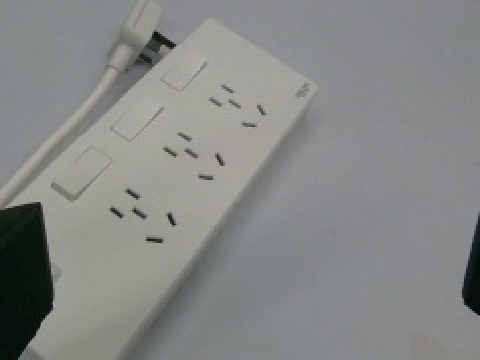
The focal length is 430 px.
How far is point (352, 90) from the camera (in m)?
0.301
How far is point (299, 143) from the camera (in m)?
0.272
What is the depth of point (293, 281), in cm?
23.3
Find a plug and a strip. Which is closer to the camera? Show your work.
Plug: pixel (137, 30), depth ≈ 24.4 cm
Strip: pixel (176, 179), depth ≈ 22.0 cm
Compare the depths: 22.0 < 24.4
Closer to the camera: strip
